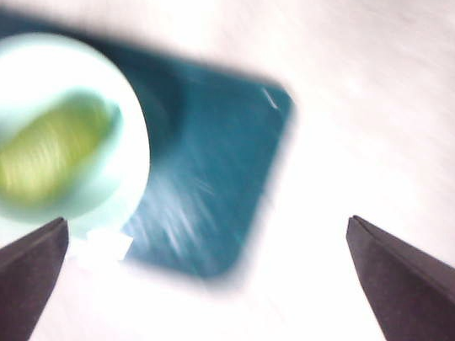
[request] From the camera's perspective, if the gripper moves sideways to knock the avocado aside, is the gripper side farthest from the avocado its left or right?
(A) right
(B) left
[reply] (A)
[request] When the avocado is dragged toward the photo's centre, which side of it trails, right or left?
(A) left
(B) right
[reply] (A)
